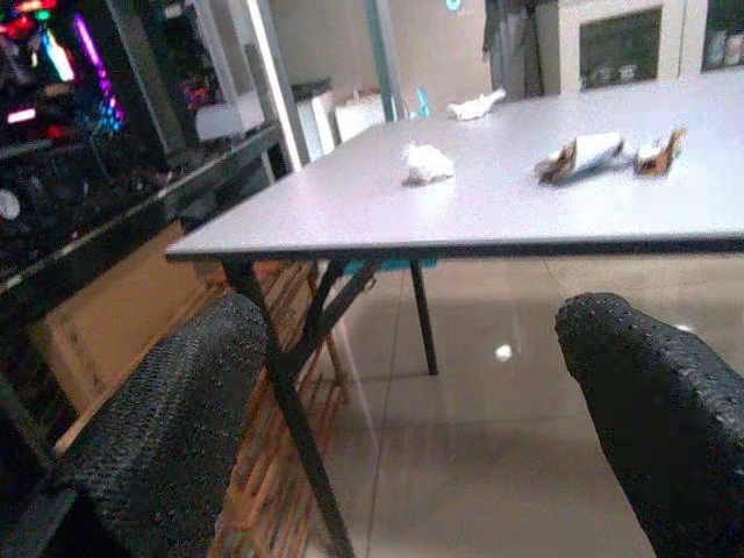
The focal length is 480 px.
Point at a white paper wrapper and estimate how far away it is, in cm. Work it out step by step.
Location: (427, 165)
Endpoints: (406, 163), (452, 163)
Size in the image = 452 − 406 = 46 px
Real size ≈ 5.9 cm
Distance = focal length × real size ÷ size in the image = 480 × 5.9 ÷ 46 = 61.6 cm
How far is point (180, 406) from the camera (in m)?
0.066
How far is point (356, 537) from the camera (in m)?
0.939
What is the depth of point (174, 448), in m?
0.063
